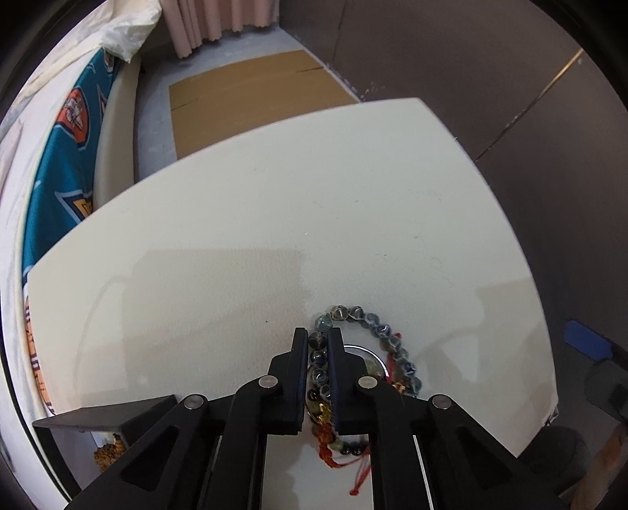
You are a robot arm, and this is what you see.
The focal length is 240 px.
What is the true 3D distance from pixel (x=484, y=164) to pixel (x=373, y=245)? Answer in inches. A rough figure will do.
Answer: 22
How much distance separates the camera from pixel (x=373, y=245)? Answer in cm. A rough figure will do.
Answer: 15
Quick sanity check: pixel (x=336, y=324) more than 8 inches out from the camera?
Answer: No
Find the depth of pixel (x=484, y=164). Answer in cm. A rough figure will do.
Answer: 45
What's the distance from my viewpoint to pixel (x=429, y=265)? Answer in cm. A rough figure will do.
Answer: 15
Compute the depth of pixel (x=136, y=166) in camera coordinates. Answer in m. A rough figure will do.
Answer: 0.60
